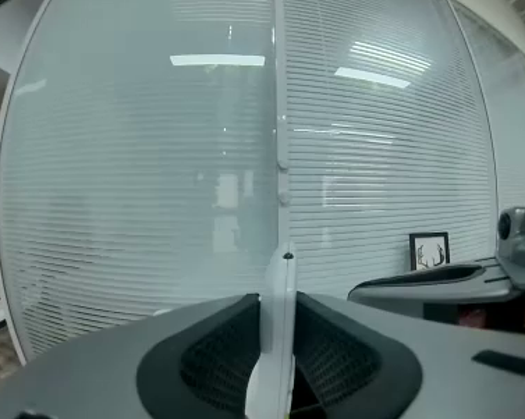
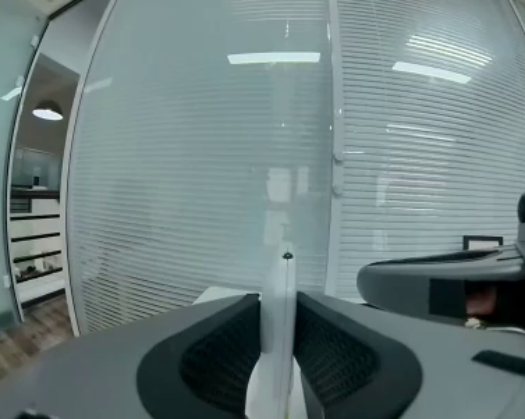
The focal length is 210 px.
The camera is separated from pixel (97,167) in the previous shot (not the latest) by 21.3 in.
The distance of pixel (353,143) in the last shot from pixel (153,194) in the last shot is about 26.3 in.
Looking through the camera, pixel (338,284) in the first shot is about 25.4 in away.
